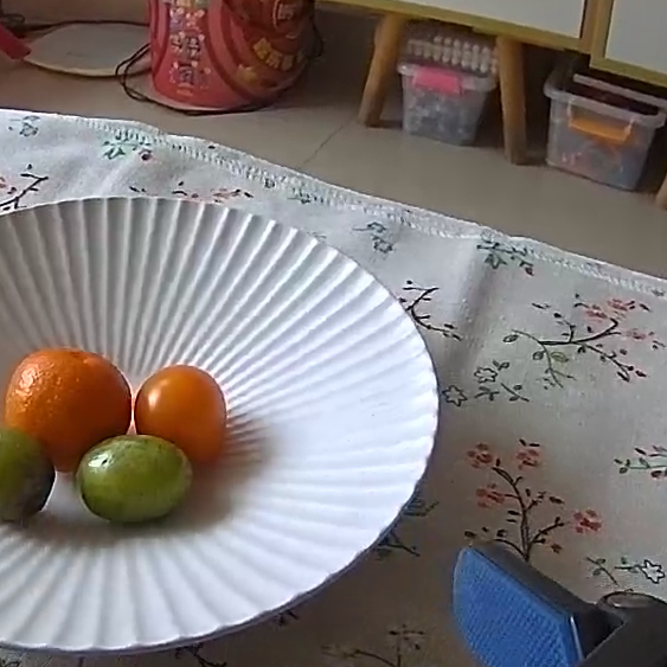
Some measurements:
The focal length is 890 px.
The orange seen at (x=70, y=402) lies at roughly 26.9 cm from the camera.
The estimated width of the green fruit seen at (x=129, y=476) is 3.4 cm.
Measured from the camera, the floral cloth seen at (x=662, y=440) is 30.5 cm away.
